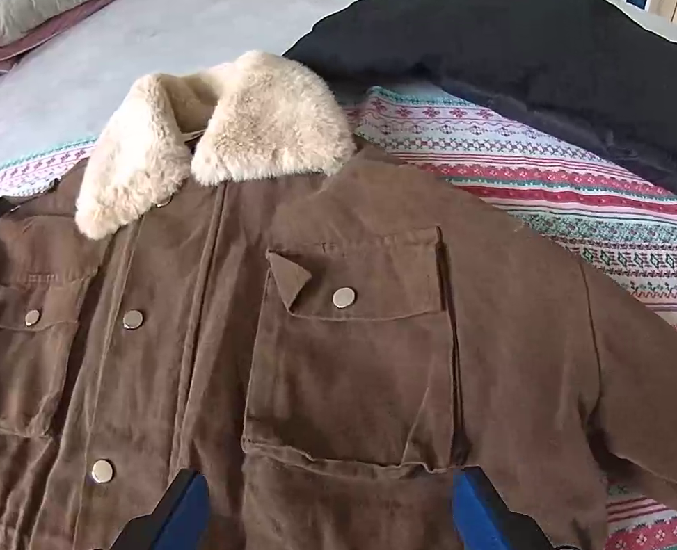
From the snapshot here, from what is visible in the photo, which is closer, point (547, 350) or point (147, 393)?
point (547, 350)

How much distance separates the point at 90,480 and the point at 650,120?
53.1 centimetres

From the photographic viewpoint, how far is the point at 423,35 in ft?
1.19

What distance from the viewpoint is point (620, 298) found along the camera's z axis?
19.0 cm

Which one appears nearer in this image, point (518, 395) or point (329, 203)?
point (518, 395)

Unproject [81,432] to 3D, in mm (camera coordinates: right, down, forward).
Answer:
(-166, 93, 224)

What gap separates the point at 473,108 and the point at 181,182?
293 millimetres

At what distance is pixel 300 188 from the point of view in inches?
11.92

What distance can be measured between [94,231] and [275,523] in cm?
27.6

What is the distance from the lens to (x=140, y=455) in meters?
0.21

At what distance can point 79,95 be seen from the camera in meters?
0.56

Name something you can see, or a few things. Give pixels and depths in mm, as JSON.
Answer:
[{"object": "black jacket", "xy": [609, 104], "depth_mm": 320}, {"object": "chest pocket", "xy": [352, 354], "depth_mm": 236}, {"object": "cream fur collar", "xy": [220, 132], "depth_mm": 303}]

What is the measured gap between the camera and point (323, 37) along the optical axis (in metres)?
0.40

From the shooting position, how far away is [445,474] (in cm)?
19.2

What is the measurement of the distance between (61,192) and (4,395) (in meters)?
0.21

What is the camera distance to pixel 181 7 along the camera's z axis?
748 millimetres

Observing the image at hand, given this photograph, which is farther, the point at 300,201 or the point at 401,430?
the point at 300,201

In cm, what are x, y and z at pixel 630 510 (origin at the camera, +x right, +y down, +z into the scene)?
(17.0, 12.4, 17.5)
